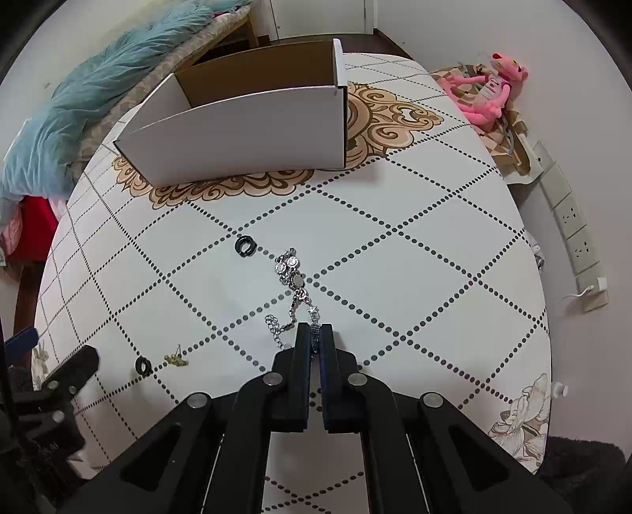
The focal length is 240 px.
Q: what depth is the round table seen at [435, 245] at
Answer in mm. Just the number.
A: 143
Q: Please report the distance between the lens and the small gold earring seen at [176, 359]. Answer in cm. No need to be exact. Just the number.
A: 13
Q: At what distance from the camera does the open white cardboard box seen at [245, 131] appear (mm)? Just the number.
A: 137
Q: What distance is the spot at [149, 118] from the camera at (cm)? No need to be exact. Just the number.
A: 15
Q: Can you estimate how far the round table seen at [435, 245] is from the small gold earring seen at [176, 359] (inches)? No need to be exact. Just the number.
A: 7
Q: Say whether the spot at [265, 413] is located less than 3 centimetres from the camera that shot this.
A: No
